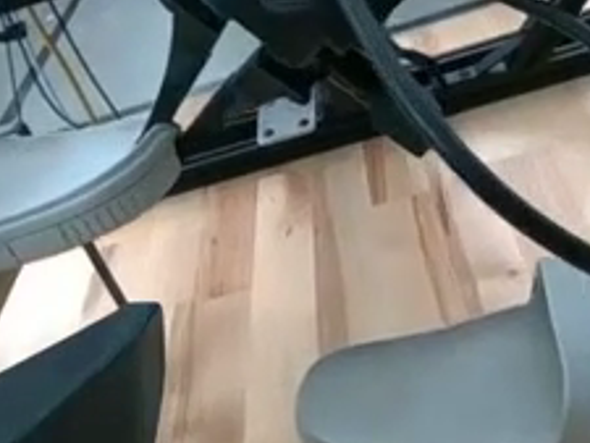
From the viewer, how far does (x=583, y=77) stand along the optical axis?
0.650 metres

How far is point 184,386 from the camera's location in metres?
0.520

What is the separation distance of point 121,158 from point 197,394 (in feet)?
0.609

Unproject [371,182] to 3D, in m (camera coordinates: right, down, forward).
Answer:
(0.057, -0.030, 0.631)

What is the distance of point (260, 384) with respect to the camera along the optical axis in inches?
19.63

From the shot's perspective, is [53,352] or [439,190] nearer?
[53,352]

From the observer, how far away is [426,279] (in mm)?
525

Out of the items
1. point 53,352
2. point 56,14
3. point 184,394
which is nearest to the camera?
point 53,352

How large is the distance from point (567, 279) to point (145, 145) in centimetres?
20.2

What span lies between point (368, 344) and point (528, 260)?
123mm

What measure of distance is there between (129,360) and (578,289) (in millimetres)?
323

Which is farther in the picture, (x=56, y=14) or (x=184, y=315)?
(x=56, y=14)

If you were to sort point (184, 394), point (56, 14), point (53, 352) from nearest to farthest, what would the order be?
point (53, 352), point (184, 394), point (56, 14)

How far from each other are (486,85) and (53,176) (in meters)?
0.384

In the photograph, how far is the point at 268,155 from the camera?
2.268 feet

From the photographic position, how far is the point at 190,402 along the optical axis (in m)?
0.506

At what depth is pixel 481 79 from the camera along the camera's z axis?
2.165 ft

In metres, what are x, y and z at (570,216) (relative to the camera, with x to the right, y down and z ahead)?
(0.173, -0.003, 0.525)

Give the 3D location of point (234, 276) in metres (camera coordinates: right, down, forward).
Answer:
(-0.041, 0.037, 0.591)

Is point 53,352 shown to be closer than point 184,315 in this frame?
Yes

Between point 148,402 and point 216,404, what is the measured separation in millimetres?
405

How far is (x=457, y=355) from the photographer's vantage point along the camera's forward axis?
0.427 metres

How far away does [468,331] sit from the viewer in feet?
1.439
